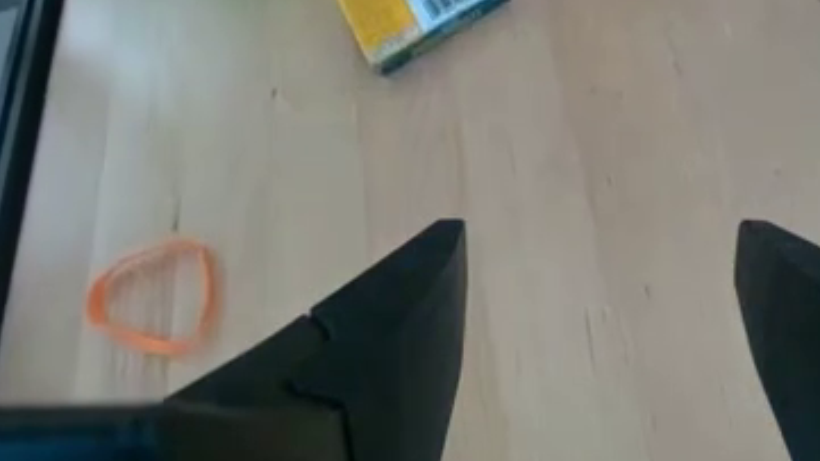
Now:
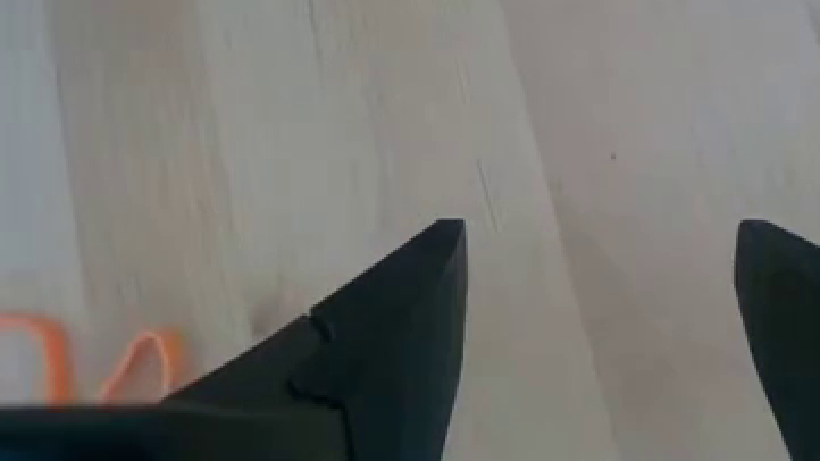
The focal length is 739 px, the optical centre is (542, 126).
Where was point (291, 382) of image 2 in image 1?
on the gripper
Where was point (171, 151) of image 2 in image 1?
[470, 459]
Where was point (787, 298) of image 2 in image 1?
on the gripper
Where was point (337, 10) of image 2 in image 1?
[610, 330]
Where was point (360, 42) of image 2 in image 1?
[631, 361]
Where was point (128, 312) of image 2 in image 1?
out of view
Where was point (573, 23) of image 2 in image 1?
out of view
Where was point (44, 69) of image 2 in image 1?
hidden
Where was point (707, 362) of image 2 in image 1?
out of view
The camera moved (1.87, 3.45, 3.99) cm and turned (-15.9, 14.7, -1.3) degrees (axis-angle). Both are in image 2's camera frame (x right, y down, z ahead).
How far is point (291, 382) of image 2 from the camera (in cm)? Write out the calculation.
In image 1: it moves with the camera, so can't triangulate
Depth ≈ 6.0 cm
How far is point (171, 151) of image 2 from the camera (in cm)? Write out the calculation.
In image 1: (470, 459)
Lens distortion: small
With the camera's turn undone = (470, 459) rotated by (15.9, -14.7, 1.3) degrees = (277, 242)
Parallax in x = 277 - 171 = 106 px
Pixels from centre = 277 - 542 = -265 px
Depth = (focal length · move right - pixels from centre · move ahead) / parallax = (739 · 1.87 - (-265) · 3.99) / 106 = (1381.93 - (-1057.35)) / 106 = 2439.28 / 106 = 23.0 cm
